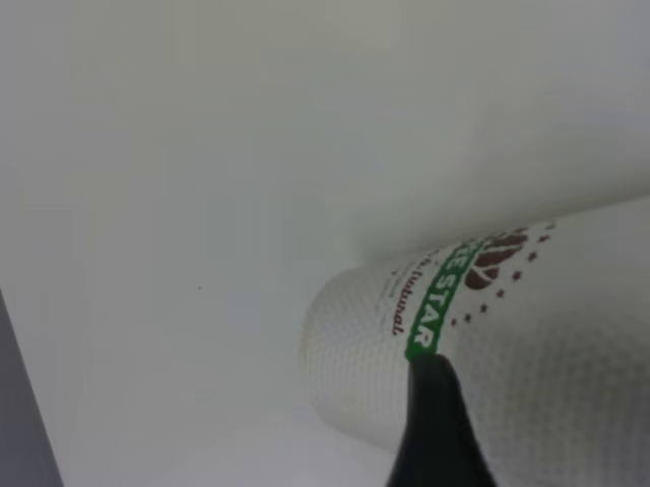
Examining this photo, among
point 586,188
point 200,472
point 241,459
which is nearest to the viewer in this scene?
point 586,188

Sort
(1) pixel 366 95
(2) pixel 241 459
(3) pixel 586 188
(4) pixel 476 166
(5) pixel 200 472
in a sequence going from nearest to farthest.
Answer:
(3) pixel 586 188 < (4) pixel 476 166 < (1) pixel 366 95 < (2) pixel 241 459 < (5) pixel 200 472

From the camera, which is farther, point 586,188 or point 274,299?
point 274,299

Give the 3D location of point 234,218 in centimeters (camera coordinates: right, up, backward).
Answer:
(-4.7, 1.6, -30.2)

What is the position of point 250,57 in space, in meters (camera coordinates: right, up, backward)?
(-0.036, 0.086, -0.277)

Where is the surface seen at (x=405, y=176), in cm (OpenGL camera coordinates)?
(2.8, 2.9, -23.8)

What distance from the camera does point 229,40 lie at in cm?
28.3

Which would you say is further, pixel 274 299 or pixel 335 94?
pixel 274 299

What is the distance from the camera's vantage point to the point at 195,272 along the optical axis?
0.33 m

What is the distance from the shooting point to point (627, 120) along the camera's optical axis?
18.8 cm

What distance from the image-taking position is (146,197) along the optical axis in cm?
34.2

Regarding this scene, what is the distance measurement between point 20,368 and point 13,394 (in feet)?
0.09

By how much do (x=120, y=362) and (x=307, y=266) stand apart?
0.17 m

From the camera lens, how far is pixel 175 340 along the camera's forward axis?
0.35m

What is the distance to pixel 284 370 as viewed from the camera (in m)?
0.30

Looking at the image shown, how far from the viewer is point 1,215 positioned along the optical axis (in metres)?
0.45

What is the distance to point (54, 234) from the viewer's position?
1.344 feet

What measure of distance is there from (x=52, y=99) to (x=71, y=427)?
22.5 cm

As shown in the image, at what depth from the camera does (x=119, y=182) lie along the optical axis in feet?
1.17

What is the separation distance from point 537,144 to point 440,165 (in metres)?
0.04

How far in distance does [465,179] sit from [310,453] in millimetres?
154

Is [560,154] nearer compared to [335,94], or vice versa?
[560,154]

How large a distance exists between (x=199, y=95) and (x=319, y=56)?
0.08 metres
